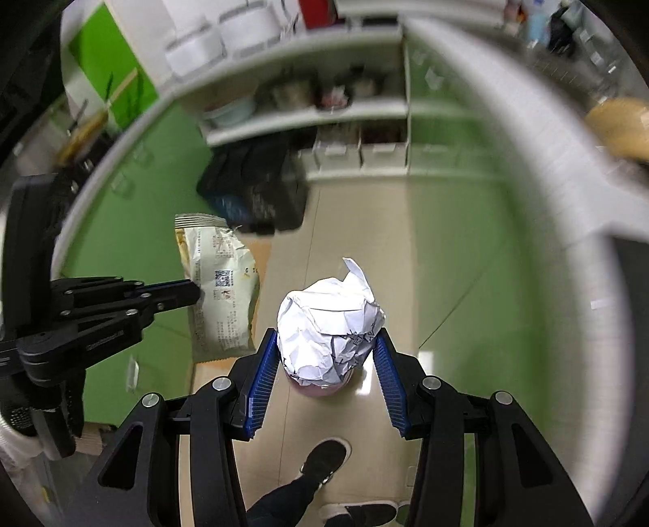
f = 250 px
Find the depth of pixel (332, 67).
835 millimetres
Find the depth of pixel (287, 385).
869 millimetres
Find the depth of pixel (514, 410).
53 millimetres
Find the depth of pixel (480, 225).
241 millimetres
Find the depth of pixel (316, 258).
1080 millimetres
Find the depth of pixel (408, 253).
986 millimetres
